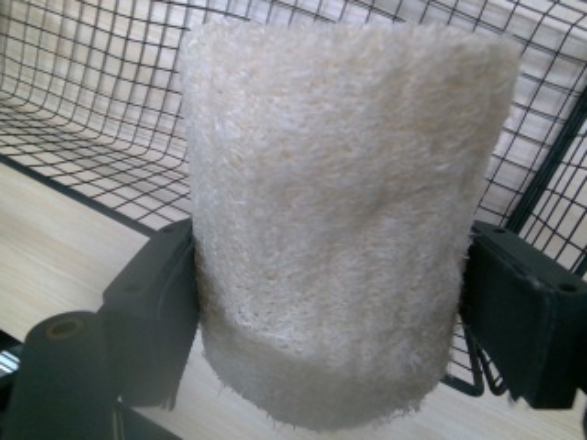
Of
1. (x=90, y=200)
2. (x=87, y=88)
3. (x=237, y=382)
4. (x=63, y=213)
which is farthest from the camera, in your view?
(x=63, y=213)

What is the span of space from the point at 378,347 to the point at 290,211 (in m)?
0.03

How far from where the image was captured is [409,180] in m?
0.06

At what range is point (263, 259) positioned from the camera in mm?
71

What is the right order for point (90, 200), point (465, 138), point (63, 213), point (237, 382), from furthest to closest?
point (63, 213) → point (90, 200) → point (237, 382) → point (465, 138)

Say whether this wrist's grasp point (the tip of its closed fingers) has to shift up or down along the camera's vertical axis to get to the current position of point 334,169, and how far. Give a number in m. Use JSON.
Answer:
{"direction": "up", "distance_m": 0.016}

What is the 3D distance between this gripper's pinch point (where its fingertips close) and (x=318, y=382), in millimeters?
41

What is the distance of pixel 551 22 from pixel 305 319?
7.55 inches

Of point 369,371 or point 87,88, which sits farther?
point 87,88

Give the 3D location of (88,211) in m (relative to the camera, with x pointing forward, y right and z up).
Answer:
(0.285, -0.147, 0.006)

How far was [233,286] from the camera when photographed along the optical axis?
0.251 feet

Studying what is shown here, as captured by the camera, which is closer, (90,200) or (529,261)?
(529,261)

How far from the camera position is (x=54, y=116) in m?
0.28

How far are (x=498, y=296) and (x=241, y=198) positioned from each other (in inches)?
2.20

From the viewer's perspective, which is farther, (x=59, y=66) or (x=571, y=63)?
(x=59, y=66)

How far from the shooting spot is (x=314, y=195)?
0.210 feet

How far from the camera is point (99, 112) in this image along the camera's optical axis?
10.43 inches

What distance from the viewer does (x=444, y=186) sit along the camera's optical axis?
6.5 cm

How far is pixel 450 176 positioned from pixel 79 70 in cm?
27.8

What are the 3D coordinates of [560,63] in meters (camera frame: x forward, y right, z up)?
(0.184, 0.124, 0.073)

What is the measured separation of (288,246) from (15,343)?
656 millimetres

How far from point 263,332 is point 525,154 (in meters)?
0.18

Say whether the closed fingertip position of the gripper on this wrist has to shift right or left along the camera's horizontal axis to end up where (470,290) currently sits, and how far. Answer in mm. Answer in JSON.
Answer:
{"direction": "right", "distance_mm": 32}

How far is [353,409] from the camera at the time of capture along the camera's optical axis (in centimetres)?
8.2

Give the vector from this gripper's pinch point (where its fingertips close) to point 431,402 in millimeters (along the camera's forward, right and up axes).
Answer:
(124, 74, -101)

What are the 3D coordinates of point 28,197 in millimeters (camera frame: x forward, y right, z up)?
(301, -202, 17)

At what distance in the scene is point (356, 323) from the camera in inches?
2.90
